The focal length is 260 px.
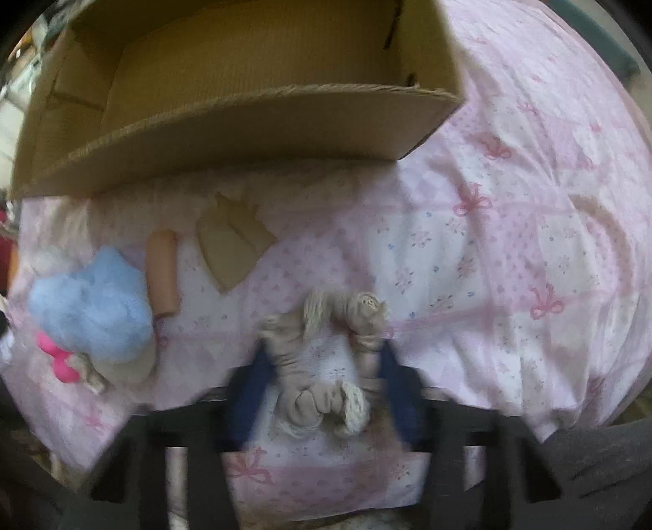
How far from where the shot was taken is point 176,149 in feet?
0.337

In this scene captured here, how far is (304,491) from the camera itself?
84 millimetres

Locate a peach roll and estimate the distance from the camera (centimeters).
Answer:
(162, 274), 13.1 centimeters

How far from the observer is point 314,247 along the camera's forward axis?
12.9cm

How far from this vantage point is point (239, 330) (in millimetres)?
122

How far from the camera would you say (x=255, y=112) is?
0.077 meters

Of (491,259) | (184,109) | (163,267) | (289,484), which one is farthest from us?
(163,267)

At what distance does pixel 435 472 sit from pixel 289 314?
8.9cm

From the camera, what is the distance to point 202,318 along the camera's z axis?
12.7cm

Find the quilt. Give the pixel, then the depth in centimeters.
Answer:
[517,241], 11.4 centimeters

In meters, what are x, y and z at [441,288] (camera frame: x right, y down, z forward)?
(0.053, 0.010, 0.111)

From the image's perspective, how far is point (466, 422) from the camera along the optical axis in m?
0.058

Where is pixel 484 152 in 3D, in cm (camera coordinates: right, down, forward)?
(11.5, -8.4, 15.1)

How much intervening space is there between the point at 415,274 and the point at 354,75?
0.141m

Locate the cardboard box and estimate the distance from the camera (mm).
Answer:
(244, 128), 91 mm

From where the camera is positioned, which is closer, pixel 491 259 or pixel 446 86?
pixel 446 86

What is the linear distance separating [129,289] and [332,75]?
178mm

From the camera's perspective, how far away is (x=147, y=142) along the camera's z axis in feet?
0.276

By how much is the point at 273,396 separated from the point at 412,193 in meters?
0.123

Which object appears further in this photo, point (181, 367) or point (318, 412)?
point (181, 367)
